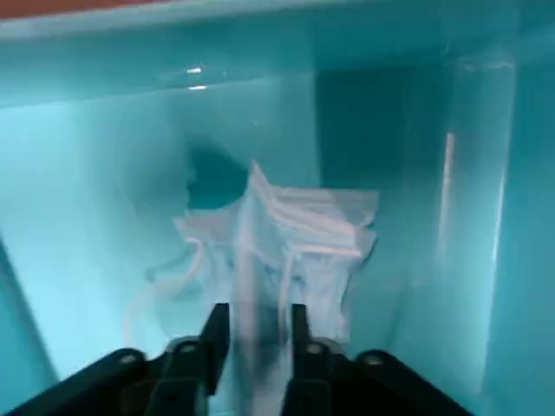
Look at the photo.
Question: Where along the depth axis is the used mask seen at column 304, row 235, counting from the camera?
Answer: about 17.6 centimetres

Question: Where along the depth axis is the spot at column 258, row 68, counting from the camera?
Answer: about 15.3 centimetres

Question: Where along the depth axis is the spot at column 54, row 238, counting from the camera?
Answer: about 19.5 centimetres

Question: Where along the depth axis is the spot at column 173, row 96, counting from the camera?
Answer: about 17.0 centimetres

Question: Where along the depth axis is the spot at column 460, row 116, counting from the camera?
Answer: about 17.4 centimetres

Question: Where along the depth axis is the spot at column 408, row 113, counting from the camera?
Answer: about 17.4 centimetres

